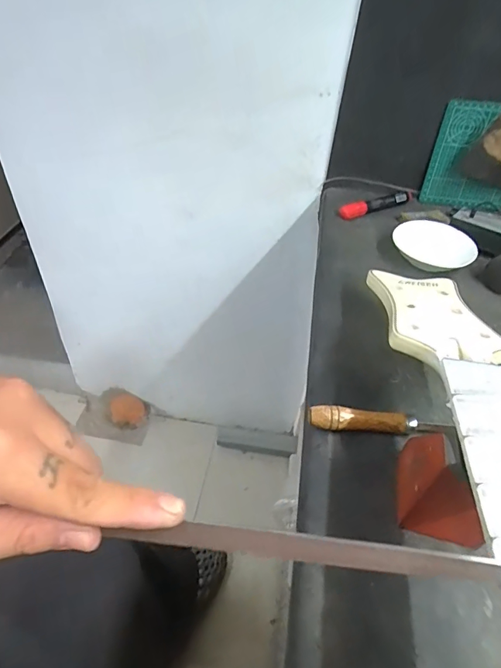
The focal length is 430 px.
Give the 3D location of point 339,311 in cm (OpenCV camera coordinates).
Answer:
(10.3, -2.6, 49.3)

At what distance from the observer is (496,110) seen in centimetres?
59.6

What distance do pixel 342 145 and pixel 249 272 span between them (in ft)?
1.00

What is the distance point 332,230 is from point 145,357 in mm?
670

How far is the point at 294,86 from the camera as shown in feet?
1.99

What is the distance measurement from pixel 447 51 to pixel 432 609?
0.64 metres

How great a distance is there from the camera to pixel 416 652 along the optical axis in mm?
268

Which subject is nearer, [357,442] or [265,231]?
[357,442]

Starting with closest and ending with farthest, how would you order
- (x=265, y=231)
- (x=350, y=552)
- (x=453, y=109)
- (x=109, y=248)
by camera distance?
(x=350, y=552) → (x=453, y=109) → (x=265, y=231) → (x=109, y=248)

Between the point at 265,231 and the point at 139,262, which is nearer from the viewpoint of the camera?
the point at 265,231

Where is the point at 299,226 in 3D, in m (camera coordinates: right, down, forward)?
(0.090, -0.197, 0.781)

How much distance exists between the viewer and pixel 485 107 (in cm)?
59.7

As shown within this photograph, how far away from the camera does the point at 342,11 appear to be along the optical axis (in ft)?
1.77

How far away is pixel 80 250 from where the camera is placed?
0.97m

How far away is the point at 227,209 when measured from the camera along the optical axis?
0.80 metres

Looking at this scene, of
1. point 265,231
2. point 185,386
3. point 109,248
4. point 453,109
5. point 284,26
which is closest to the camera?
point 284,26

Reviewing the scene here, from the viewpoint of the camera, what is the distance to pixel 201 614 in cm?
88.8

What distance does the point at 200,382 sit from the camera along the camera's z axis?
1154 millimetres

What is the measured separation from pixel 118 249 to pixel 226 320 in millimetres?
286

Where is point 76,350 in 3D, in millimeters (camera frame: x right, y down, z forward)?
(-445, 41, 1097)

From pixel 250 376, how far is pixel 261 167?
554 millimetres

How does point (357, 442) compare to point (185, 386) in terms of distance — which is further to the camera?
point (185, 386)

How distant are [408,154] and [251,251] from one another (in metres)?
0.32
